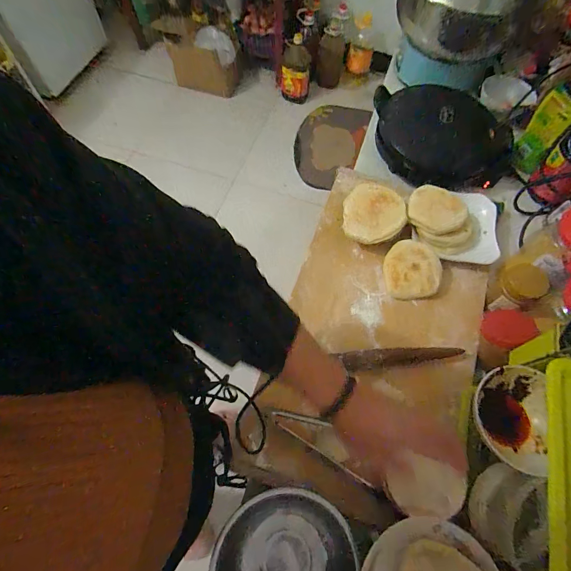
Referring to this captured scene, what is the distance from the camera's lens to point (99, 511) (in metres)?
0.27

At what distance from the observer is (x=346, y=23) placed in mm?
1966

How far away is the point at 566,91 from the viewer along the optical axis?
2.393ft

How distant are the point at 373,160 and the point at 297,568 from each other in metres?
0.86

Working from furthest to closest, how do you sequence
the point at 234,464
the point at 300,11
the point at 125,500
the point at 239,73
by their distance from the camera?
the point at 239,73
the point at 300,11
the point at 234,464
the point at 125,500

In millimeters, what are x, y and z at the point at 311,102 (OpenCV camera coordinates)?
(177, -1147, 2201)

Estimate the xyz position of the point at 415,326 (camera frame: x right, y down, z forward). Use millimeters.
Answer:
(251, 81, 630)

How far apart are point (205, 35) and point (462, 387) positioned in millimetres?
2187

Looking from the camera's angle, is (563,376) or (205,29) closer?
(563,376)

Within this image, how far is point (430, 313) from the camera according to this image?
64.2cm

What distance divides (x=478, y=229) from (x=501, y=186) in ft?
0.62

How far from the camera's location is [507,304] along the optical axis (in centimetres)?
62.5

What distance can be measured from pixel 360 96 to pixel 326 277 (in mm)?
1954

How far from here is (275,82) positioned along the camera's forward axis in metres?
2.18

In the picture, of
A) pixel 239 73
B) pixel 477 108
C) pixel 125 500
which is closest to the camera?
pixel 125 500

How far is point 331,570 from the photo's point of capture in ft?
1.52

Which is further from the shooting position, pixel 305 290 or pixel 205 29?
pixel 205 29

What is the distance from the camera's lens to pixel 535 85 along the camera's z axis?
2.798 ft

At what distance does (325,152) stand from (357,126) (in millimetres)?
285

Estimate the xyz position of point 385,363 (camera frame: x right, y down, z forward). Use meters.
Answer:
(0.174, 0.135, 0.563)

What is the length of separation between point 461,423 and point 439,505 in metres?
0.13

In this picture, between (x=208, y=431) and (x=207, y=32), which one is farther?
(x=207, y=32)

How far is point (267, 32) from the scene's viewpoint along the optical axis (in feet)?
6.66
